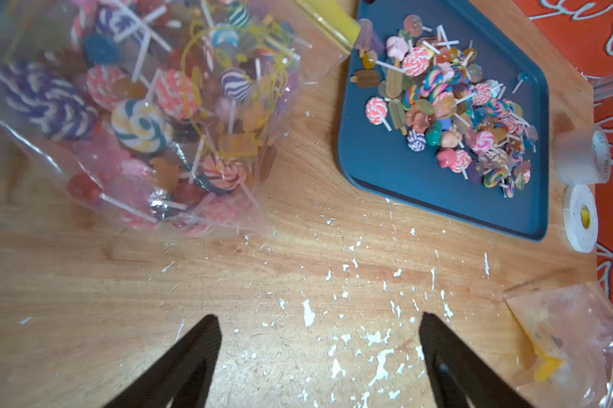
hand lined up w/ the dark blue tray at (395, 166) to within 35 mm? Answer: No
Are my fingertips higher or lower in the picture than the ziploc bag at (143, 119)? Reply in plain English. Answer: In the picture, the fingertips appear lower than the ziploc bag at (143, 119).
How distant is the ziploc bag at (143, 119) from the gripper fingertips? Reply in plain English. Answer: 136 mm away.
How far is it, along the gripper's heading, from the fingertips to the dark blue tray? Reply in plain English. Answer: The dark blue tray: 167 mm.
